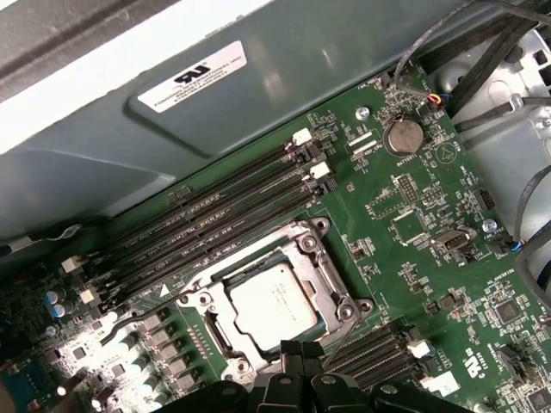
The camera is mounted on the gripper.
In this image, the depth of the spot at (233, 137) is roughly 18.0 centimeters.
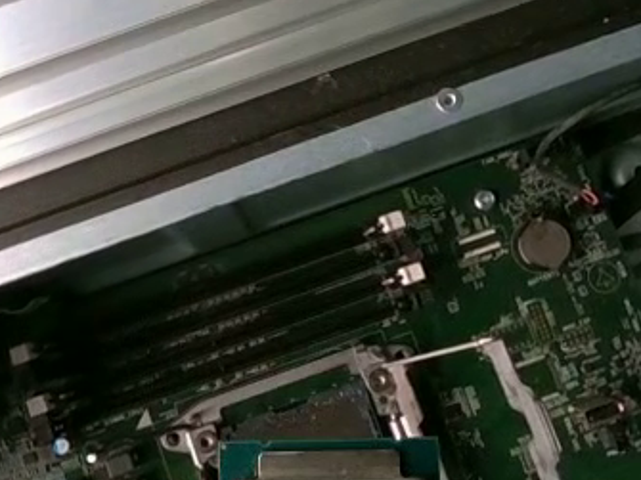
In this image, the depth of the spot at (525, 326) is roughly 30.0 centimeters.
